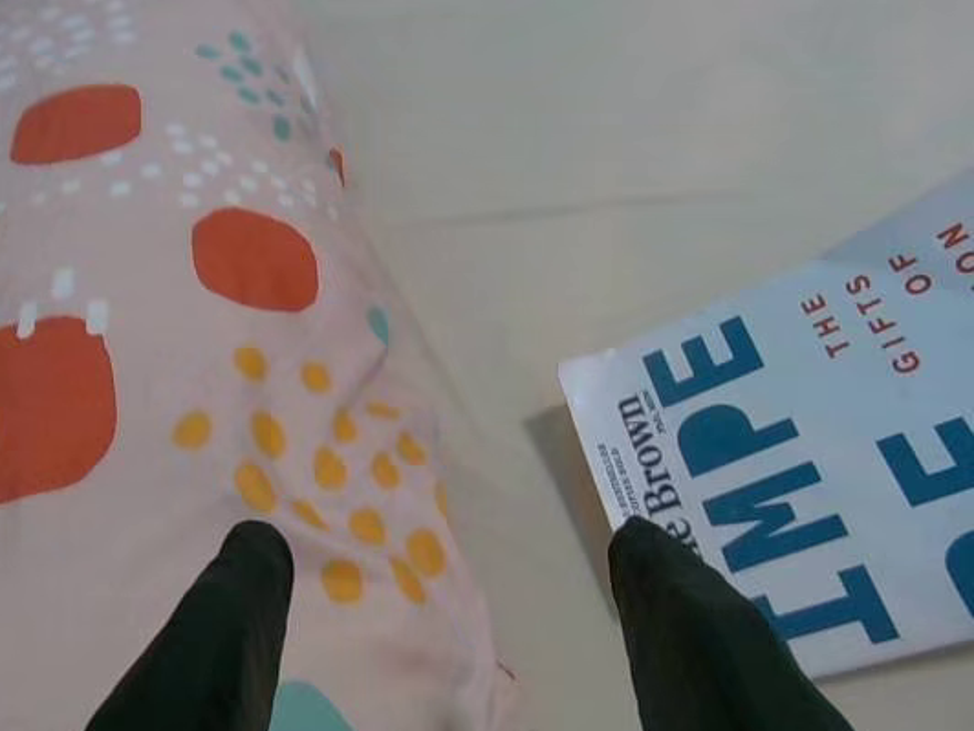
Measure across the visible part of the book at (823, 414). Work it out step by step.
Actual size ≈ 13.9 cm
Edges: (762, 285), (933, 648)
Size in the image = √((933 − 762)² + (648 − 285)²) = 401 px
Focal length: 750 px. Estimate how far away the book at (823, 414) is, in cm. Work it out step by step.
Depth = focal length × actual size ÷ size in the image = 750 × 13.9 ÷ 401 = 26.0 cm
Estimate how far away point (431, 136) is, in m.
0.47
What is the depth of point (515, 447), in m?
0.32
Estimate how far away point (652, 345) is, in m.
0.30
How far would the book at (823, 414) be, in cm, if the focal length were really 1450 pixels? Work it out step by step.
Depth = focal length × actual size ÷ size in the image = 1450 × 13.9 ÷ 401 = 50.3 cm
